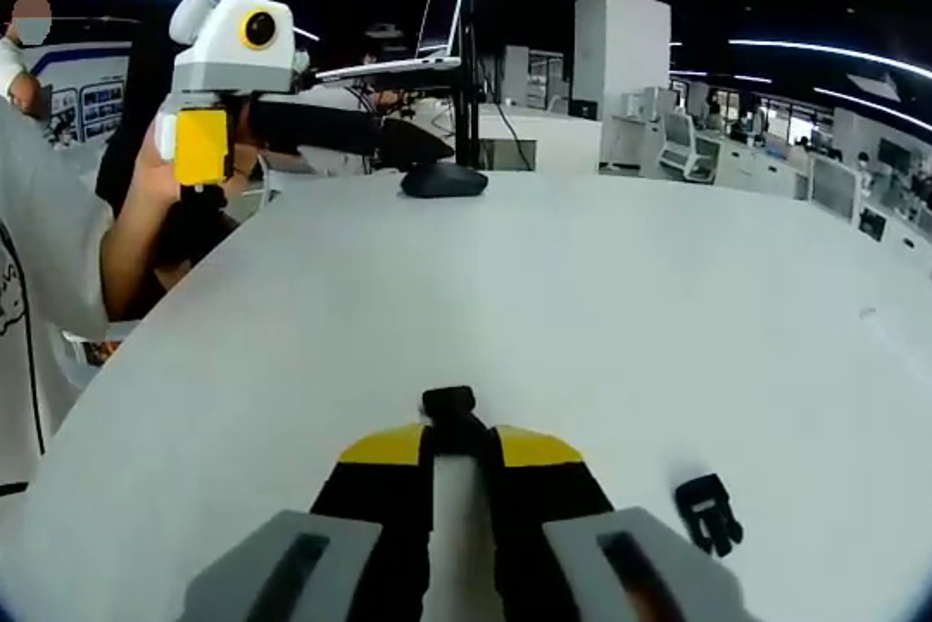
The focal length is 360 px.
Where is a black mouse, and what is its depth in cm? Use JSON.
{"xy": [432, 178], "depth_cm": 41.4}
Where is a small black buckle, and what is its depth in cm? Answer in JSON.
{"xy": [715, 531], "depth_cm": 7.6}
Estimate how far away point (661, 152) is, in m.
2.944
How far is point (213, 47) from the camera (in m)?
0.144
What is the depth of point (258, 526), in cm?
8.5
